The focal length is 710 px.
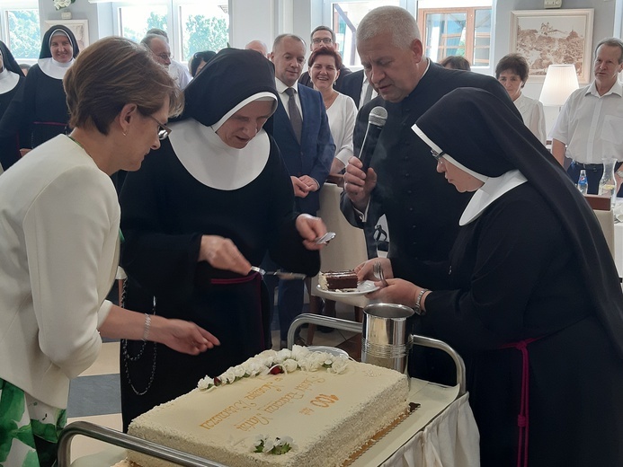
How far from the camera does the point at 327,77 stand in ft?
18.0

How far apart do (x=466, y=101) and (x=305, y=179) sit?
8.19 ft

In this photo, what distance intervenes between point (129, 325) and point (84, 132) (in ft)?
1.61

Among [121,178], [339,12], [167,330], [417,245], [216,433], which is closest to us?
[216,433]

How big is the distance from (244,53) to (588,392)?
149 cm

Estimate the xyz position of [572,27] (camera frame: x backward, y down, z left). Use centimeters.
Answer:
(-837, -242, -306)

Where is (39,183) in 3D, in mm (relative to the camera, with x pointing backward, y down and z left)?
(-1376, -96, 526)

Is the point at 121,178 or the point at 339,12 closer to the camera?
the point at 121,178

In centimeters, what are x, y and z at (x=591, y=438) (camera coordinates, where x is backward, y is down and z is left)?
(-202, 58, -79)

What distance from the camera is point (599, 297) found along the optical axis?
6.47 feet

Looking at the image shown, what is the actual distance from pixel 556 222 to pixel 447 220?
78 cm

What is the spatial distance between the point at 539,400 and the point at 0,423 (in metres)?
1.42

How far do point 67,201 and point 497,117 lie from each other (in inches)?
48.6

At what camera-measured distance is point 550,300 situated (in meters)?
1.99

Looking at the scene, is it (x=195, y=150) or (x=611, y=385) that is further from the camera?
(x=195, y=150)

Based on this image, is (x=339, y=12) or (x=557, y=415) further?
(x=339, y=12)

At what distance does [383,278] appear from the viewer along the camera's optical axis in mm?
2426

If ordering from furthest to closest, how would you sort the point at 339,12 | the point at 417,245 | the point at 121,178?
the point at 339,12, the point at 121,178, the point at 417,245

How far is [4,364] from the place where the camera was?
1435 millimetres

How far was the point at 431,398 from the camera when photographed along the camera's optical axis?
74.9 inches

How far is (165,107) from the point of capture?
1.71 meters

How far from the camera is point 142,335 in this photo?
178 centimetres

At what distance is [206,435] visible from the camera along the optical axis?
1.45 m
